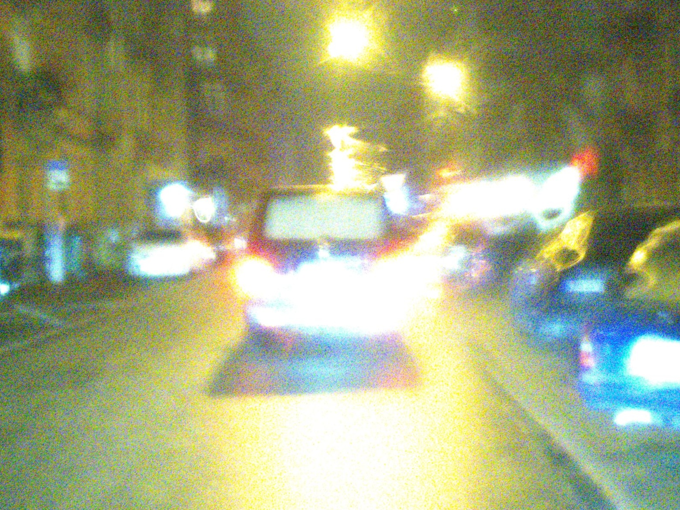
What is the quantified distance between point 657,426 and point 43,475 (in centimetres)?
366

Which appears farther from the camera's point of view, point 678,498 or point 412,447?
point 412,447

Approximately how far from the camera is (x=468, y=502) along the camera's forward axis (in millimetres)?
7978

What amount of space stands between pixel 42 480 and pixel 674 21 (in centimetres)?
4968

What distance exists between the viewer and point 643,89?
60713mm

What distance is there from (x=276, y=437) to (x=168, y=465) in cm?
135

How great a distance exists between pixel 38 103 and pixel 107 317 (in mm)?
14081

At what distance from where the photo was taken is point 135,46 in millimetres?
55124

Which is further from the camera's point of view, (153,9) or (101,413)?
(153,9)

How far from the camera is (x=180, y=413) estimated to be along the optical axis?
11.7 metres

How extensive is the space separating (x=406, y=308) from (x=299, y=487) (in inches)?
333

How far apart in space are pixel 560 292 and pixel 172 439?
5.28m

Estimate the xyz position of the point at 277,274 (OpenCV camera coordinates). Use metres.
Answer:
(-0.71, 0.21, 16.91)

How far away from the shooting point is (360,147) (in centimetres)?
6501

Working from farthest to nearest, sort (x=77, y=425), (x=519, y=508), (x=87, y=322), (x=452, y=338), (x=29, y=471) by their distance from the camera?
1. (x=87, y=322)
2. (x=452, y=338)
3. (x=77, y=425)
4. (x=29, y=471)
5. (x=519, y=508)

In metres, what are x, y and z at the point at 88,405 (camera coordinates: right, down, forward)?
(-2.10, 1.25, 12.38)

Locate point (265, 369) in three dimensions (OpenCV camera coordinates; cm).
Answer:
(-82, 126, 1636)

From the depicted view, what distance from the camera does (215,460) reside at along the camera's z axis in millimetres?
9451

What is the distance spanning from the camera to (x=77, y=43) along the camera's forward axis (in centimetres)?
4416

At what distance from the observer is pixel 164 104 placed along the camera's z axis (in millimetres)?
64195

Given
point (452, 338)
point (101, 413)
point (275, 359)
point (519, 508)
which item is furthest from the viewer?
point (452, 338)

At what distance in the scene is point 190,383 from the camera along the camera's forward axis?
14.0 meters

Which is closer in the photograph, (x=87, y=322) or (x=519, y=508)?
(x=519, y=508)
